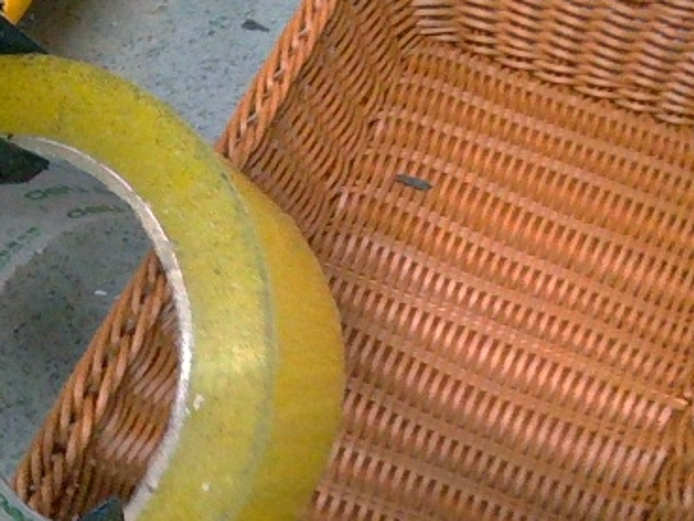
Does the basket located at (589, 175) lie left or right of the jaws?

Right.

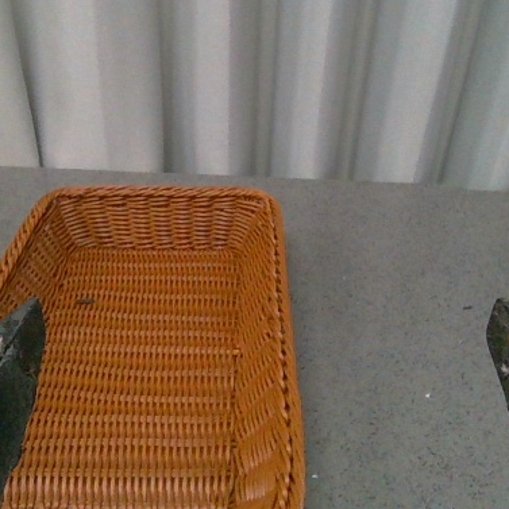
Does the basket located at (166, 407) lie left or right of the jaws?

Left.

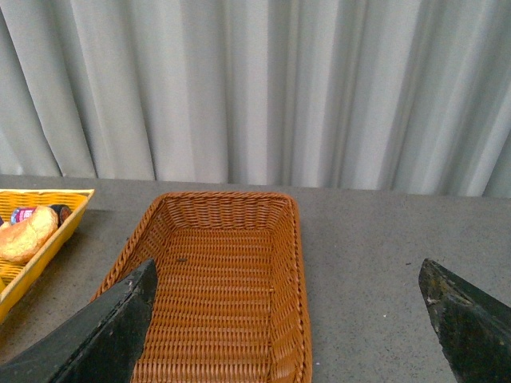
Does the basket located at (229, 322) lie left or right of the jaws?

Left.

